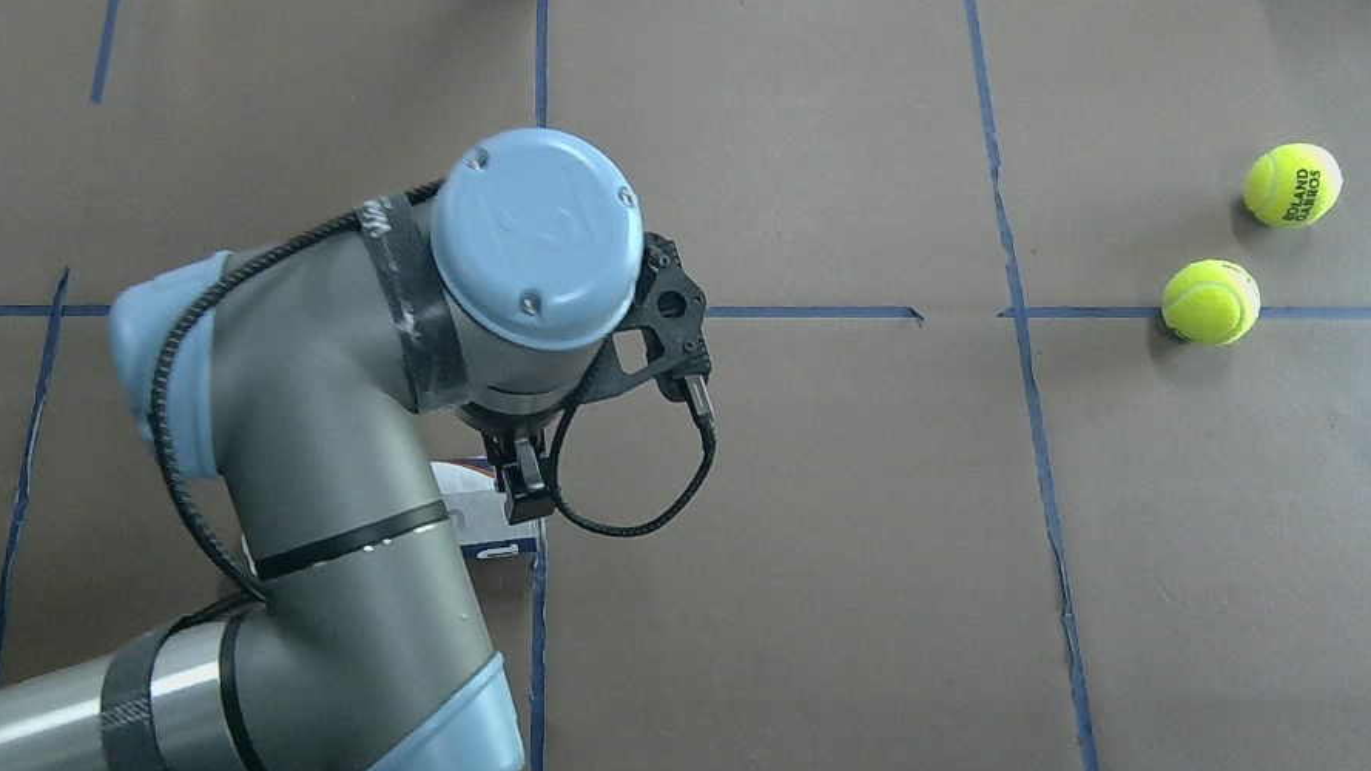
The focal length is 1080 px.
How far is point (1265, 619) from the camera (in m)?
0.81
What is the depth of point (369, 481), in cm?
38.1
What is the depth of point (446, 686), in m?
0.38
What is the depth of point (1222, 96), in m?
0.98
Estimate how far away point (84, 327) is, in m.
0.89
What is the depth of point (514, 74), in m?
0.98
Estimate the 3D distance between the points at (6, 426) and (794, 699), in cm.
64.6
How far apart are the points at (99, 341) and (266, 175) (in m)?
0.20
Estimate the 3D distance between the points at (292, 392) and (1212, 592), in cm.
74.6
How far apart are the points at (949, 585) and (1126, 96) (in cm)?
50.0
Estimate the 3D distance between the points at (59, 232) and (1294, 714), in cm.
104.7
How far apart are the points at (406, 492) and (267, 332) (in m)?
0.07
